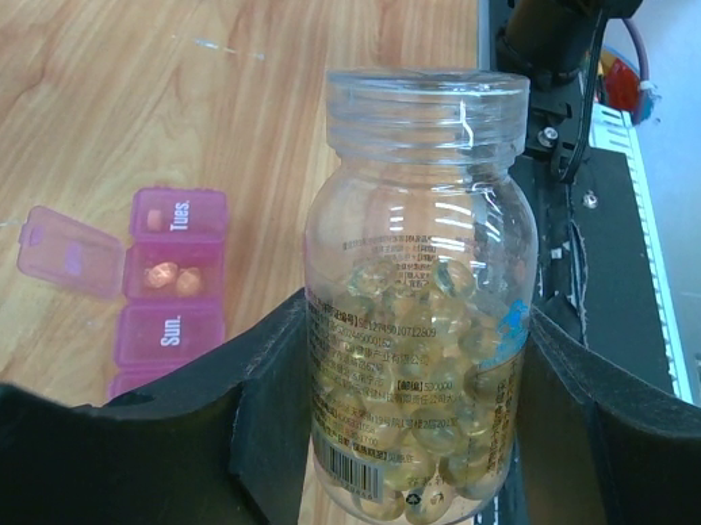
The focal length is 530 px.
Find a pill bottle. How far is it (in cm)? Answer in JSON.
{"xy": [421, 238], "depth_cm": 9.3}
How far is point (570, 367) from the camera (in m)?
0.10
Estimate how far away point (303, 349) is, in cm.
11.8
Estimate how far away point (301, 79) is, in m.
0.33
